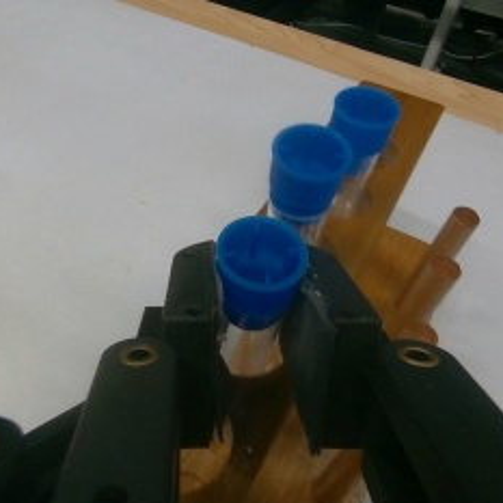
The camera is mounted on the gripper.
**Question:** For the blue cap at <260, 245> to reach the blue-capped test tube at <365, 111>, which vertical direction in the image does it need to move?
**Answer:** up

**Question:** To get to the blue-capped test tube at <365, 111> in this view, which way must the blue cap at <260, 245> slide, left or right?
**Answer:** right

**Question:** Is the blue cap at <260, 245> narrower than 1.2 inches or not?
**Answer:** yes

